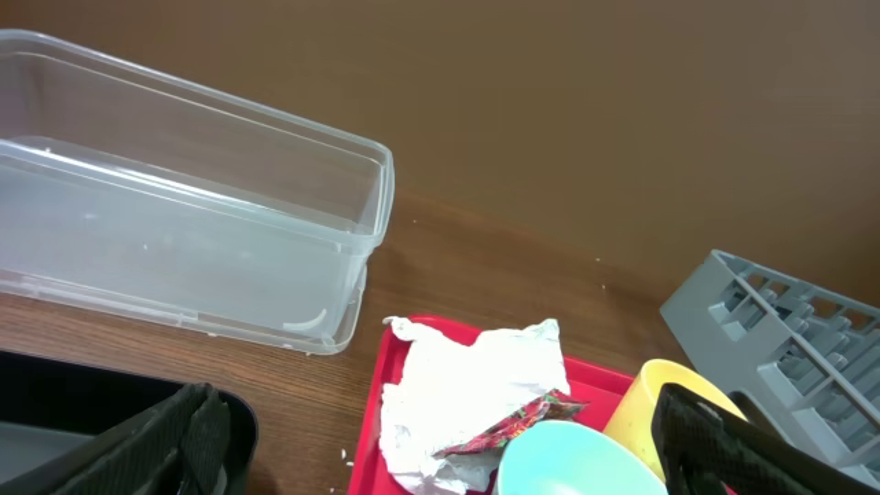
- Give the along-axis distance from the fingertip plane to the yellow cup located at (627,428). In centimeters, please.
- 13.7 cm more.
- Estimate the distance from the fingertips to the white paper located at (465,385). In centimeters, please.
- 23.0 cm away.
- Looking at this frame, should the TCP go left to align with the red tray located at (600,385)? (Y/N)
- N
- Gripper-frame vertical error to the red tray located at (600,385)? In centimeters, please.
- Move the gripper 21.4 cm down.
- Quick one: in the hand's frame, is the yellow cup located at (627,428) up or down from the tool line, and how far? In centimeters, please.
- Shift 15.9 cm down.
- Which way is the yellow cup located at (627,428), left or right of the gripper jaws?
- I'm going with right.
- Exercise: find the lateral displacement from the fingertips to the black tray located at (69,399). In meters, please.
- Probably 0.180 m to the left.
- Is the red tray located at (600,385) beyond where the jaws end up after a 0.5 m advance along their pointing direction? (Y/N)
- N
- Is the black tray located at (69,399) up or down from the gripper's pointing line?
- The gripper should go down.
